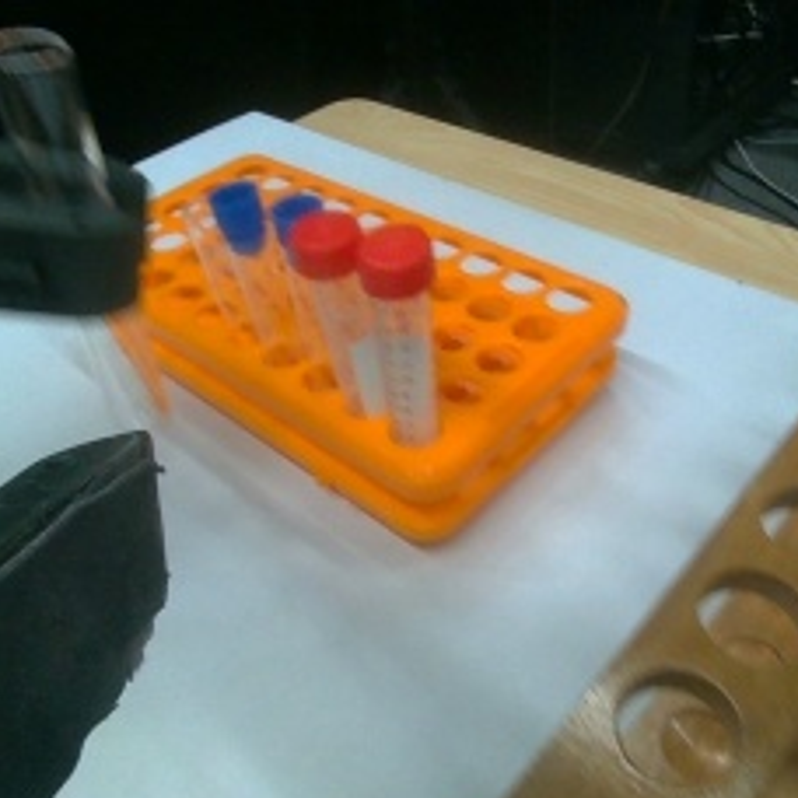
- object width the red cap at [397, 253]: 19 millimetres
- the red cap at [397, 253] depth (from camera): 200 millimetres
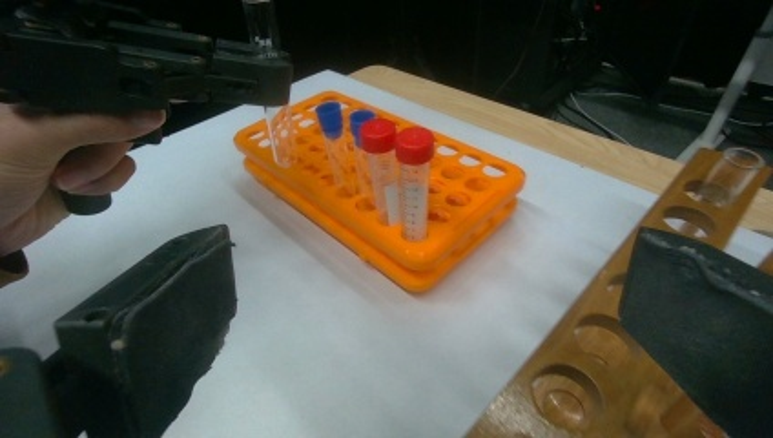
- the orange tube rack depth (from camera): 295 millimetres
